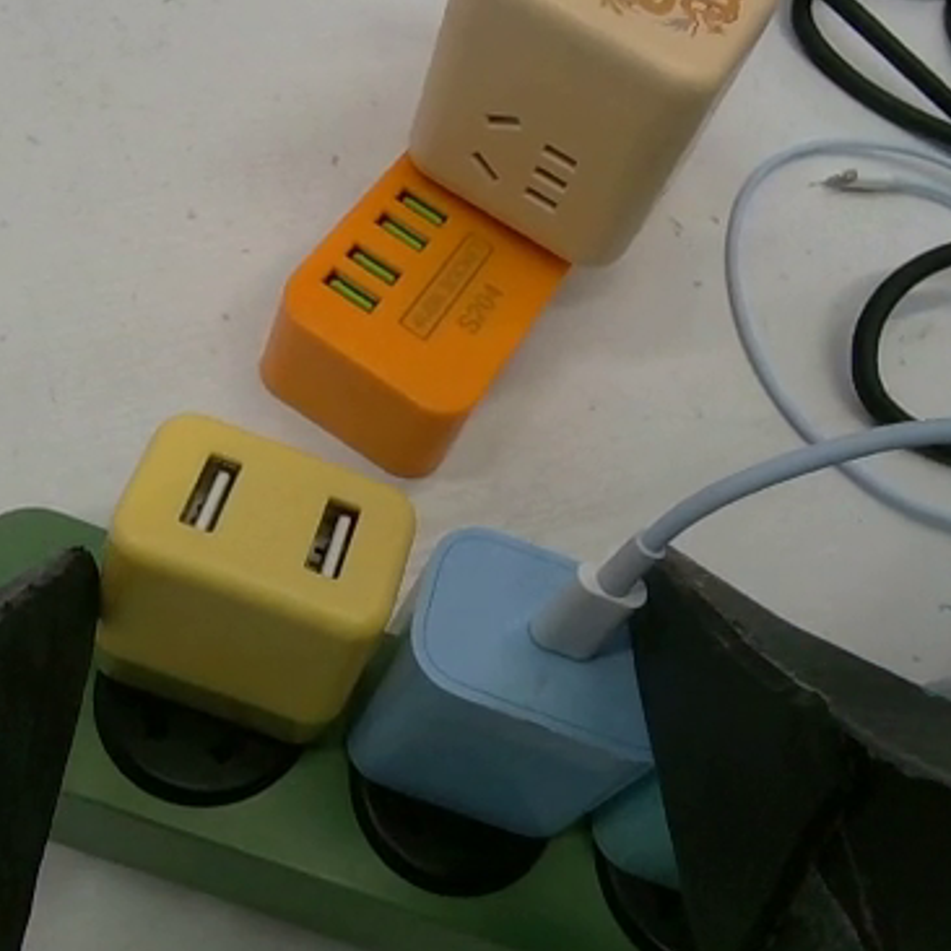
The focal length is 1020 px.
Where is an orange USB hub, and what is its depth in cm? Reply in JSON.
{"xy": [409, 310], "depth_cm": 22.0}
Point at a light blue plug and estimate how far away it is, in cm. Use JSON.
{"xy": [489, 726], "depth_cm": 14.0}
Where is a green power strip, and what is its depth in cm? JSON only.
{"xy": [287, 853], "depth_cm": 15.9}
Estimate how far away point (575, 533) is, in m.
0.24
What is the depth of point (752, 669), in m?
0.10
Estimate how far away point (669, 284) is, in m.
0.29
